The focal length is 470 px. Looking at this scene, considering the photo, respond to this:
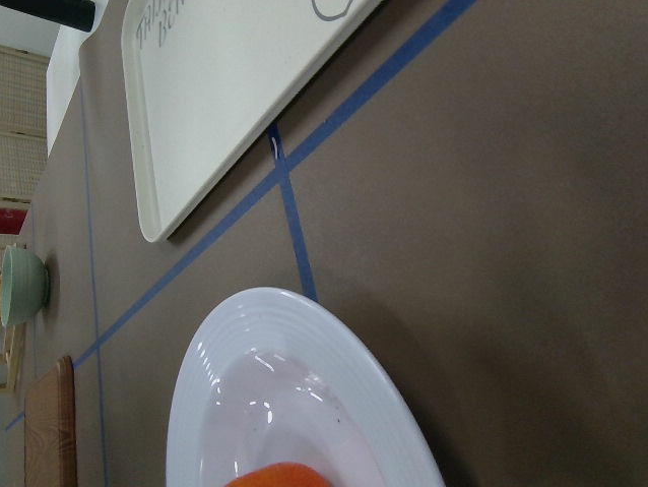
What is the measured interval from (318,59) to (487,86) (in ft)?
0.311

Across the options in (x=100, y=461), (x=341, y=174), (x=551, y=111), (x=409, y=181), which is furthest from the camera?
(x=100, y=461)

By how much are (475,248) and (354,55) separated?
117mm

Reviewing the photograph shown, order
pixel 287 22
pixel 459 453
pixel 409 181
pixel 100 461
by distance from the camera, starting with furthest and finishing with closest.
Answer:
pixel 100 461 > pixel 287 22 > pixel 409 181 > pixel 459 453

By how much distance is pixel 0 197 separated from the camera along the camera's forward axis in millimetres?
1742

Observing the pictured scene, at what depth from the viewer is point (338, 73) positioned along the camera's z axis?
0.789 ft

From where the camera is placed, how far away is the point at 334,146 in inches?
9.46

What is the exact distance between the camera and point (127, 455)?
46.1 cm

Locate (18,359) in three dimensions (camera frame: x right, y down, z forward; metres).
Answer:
(-0.642, 0.244, 0.988)

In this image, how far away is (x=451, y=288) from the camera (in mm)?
184

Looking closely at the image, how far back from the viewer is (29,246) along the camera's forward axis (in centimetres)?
94.8

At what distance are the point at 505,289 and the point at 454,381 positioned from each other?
0.138ft

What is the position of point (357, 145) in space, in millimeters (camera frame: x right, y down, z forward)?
(16, -47, 228)

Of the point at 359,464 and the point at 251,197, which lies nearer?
the point at 359,464

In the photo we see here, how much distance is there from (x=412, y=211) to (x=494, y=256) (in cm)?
4.2

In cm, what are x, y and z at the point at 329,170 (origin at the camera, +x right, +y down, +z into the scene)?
(0.3, -3.8, 24.3)

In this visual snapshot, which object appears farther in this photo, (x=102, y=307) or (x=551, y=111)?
(x=102, y=307)

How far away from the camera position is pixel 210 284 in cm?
34.0

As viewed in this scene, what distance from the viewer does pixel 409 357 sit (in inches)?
7.79

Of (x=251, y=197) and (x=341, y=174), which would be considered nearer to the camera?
(x=341, y=174)

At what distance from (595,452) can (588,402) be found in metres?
0.015

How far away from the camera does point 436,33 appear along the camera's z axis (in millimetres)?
194

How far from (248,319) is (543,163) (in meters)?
0.149
